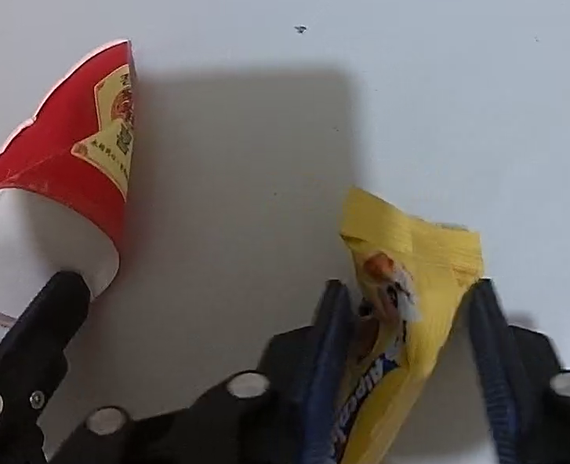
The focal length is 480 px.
Query: Which has more distance from the camera: the spot at (92, 274) or the yellow snack wrapper at pixel (388, 381)?
Result: the spot at (92, 274)
Query: Looking at this photo, what's the depth of the cup at pixel (50, 177)?
Result: about 121 mm
Query: Tell me the distance between the camera and the spot at (536, 84).
Result: about 128 mm
Query: Need the camera-distance difference: the spot at (454, 65) minus the spot at (335, 378).
Result: about 45 mm
Query: The yellow snack wrapper at pixel (388, 381) is how far from the cup at pixel (50, 177)?
Result: about 99 mm
Query: Range to the spot at (361, 12)?
Result: about 148 mm
Query: ok so the spot at (415, 197) and the spot at (152, 203), which one is further away from the camera in this shot
Result: the spot at (152, 203)
